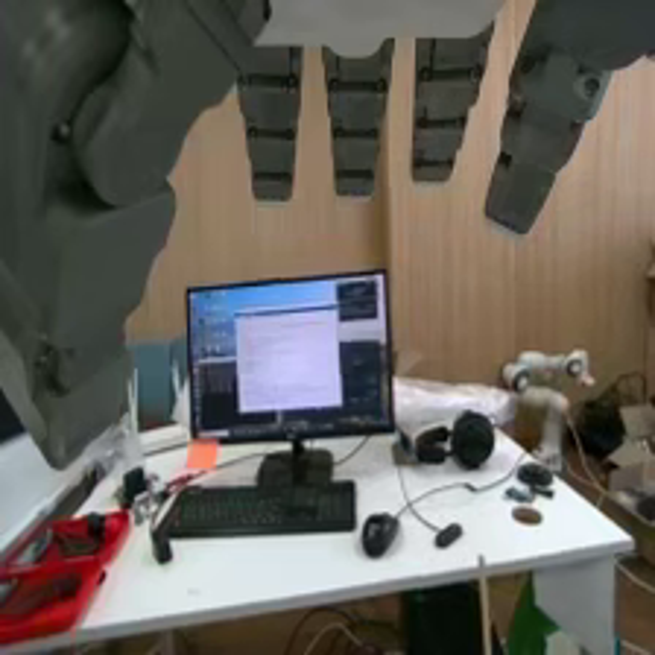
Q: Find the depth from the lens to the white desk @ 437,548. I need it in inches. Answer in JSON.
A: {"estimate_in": 30.4}
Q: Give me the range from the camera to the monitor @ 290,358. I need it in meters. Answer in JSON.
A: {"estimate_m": 1.055}
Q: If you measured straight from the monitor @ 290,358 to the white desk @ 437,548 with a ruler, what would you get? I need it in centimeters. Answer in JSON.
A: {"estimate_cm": 49.5}
